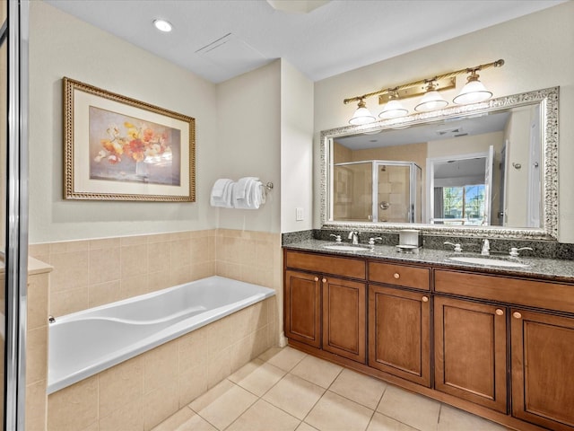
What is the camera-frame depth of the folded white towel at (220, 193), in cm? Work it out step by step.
Edge pixels: (222, 178), (222, 207)
Physical span across the view ≈ 27.0 cm
Span in pixels = 207 - 178 = 29 px
Focal length ≈ 280 px
Distance from the camera = focal length * physical span / span in pixels = 280 * 27.0 / 29 = 260.7 cm
